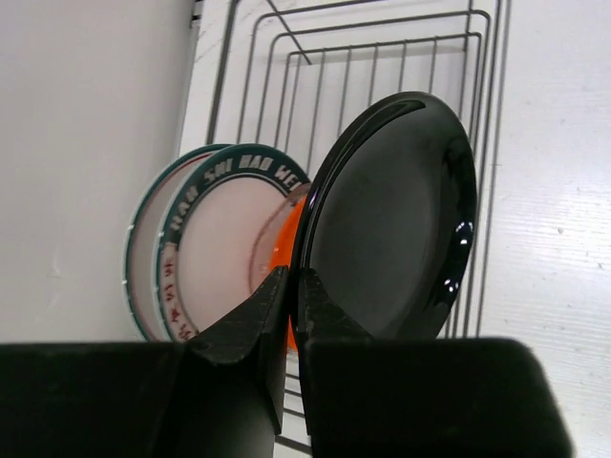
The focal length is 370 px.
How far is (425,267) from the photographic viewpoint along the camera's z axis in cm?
21.2

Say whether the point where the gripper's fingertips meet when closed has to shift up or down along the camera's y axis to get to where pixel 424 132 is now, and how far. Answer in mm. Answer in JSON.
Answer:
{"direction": "up", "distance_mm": 64}

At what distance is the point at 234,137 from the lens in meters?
0.48

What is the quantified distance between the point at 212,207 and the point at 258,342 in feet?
0.75

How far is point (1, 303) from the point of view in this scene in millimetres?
375

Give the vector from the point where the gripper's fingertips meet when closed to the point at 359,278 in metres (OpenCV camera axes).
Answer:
(0.029, 0.004, 0.022)

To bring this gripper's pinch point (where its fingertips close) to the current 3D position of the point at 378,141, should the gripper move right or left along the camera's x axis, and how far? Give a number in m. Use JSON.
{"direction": "right", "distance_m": 0.035}

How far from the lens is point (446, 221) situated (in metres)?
0.21

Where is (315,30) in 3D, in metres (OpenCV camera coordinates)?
(0.009, -0.246, 0.447)

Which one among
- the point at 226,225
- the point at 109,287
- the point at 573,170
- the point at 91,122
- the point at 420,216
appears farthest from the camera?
the point at 109,287

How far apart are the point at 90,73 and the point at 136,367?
0.52m

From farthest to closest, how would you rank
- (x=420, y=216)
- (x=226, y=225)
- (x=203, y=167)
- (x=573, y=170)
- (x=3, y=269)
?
(x=3, y=269)
(x=573, y=170)
(x=226, y=225)
(x=203, y=167)
(x=420, y=216)

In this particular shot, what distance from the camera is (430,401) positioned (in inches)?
1.20

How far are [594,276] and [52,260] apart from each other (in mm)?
543

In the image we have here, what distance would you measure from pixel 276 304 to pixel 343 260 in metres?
0.06

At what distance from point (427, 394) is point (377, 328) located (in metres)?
0.17

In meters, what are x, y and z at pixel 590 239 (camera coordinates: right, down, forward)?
(0.244, 0.005, 0.320)

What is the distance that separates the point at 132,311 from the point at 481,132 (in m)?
0.35

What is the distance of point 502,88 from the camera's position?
1.188 ft

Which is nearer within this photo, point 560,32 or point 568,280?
point 568,280

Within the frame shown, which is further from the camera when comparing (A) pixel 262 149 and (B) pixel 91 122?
(B) pixel 91 122

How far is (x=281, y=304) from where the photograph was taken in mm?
108

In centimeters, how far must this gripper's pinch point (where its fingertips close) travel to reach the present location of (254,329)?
6.5

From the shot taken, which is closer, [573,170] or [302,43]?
[573,170]

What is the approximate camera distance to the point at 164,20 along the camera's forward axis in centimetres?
53.6

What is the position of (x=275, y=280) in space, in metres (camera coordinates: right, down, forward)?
(-0.011, 0.015, 0.124)

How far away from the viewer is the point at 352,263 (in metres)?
0.17
